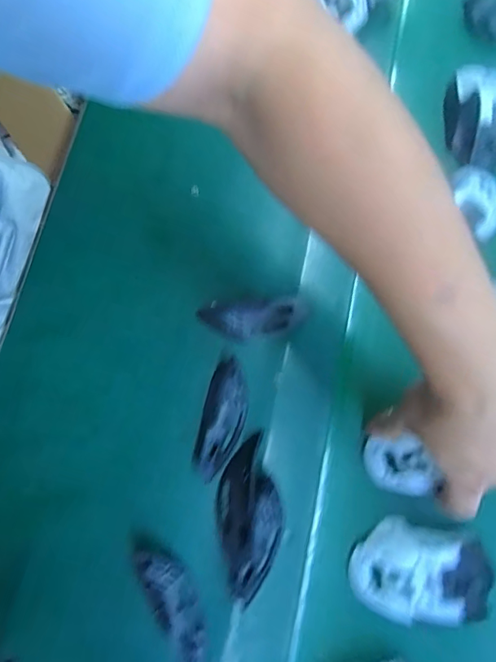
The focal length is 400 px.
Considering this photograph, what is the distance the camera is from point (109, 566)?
0.344 meters

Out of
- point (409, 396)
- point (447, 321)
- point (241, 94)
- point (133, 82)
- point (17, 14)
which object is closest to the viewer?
point (17, 14)

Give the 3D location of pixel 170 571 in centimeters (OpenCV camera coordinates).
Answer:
(-6.4, 18.8, 34.8)

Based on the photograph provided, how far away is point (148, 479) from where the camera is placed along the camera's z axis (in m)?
0.355

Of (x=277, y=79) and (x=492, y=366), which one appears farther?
(x=492, y=366)

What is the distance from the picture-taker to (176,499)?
35.5 cm

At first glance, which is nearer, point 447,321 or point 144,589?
point 447,321

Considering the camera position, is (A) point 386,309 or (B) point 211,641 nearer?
(A) point 386,309

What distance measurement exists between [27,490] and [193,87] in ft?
1.098

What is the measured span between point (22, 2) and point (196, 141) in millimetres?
241

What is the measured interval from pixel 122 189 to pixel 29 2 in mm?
242

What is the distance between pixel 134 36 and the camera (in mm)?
147

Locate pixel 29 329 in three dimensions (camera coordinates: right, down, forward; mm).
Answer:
(-197, -3, 347)

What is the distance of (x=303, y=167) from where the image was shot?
0.686 feet

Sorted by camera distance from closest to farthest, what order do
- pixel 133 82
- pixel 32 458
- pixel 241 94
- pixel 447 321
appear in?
pixel 133 82 → pixel 241 94 → pixel 447 321 → pixel 32 458

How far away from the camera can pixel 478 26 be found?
1.436 feet

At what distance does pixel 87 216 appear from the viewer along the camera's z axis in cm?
36.3

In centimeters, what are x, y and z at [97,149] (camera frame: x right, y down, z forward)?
(-14.3, -17.3, 35.0)

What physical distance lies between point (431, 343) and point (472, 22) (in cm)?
43.1

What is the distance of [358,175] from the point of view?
0.646ft

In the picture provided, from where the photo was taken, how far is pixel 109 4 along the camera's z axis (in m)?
0.136

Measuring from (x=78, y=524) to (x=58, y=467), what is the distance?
0.154 ft

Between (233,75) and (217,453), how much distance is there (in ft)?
0.949
